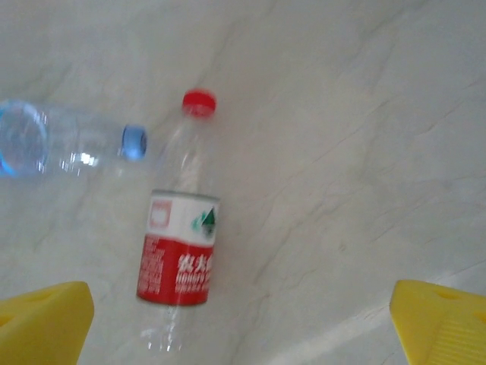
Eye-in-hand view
> Tell me the width of the red cap located at (200,100) in the real world. [inches] Format: JSON
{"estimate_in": 1.2}
> depth from camera for the red cap located at (200,100)
[inches] Format: JSON
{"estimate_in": 10.9}
> camera to the white label located at (183,217) distance pls
[inches] Format: JSON
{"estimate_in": 9.6}
> The white label located at (183,217): how wide, in inches? Format: JSON
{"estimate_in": 1.5}
> Estimate how far from the lens the red-and-white label located at (175,275) is. [inches] Format: JSON
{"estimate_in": 9.3}
> I'd like to know the width of the red-and-white label located at (175,275). [inches] Format: JSON
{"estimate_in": 2.3}
